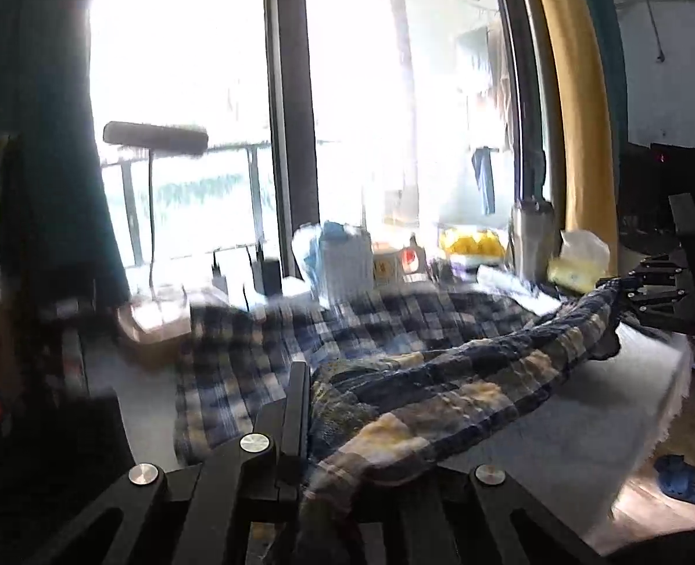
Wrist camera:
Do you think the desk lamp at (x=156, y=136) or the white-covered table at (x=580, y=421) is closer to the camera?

The white-covered table

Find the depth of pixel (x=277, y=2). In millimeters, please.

Approximately 549 millimetres

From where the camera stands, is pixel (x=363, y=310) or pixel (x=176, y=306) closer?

Pixel (x=176, y=306)

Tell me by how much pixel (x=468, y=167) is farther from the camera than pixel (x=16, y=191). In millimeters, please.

Approximately 1798 millimetres

